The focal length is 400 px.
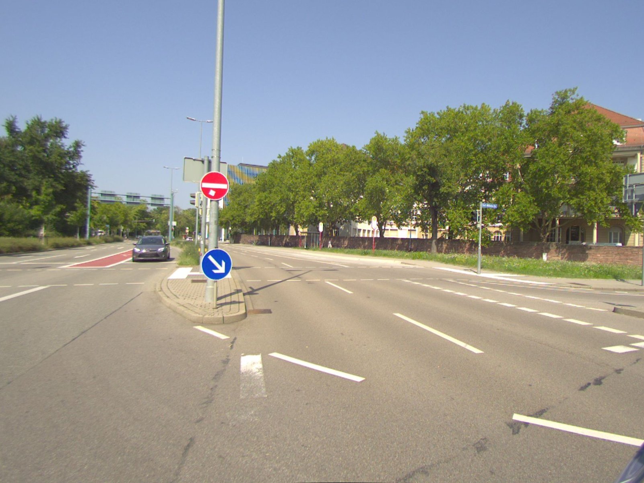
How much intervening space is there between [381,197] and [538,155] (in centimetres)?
1999

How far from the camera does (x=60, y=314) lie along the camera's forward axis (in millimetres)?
7802

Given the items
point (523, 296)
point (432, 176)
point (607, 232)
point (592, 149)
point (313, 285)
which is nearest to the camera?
point (523, 296)

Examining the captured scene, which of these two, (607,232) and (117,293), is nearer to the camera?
(117,293)

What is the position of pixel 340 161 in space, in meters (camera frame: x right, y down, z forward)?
(3.02, -12.40, 64.22)

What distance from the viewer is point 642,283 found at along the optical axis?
686 inches

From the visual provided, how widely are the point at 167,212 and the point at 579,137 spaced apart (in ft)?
145

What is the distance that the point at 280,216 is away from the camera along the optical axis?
228 feet

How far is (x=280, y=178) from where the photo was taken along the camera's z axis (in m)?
72.1

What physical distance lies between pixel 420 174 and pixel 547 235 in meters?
24.1

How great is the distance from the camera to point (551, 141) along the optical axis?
3937 cm

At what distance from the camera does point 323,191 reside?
5855 cm

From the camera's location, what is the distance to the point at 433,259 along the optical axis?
89.5ft

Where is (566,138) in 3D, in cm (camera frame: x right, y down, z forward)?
(2546, -1028, 4016)

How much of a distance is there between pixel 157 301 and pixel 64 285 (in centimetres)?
490

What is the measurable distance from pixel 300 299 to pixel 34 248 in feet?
111

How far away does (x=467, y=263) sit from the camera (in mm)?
23879

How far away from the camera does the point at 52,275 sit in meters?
15.2

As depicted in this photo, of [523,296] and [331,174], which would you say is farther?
[331,174]

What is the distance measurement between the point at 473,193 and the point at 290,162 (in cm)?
3677

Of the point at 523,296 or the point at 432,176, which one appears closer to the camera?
the point at 523,296

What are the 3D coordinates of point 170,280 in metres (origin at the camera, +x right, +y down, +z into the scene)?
(-4.51, 1.13, 12.26)

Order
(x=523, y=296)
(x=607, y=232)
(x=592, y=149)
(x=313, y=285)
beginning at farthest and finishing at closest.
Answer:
1. (x=607, y=232)
2. (x=592, y=149)
3. (x=313, y=285)
4. (x=523, y=296)
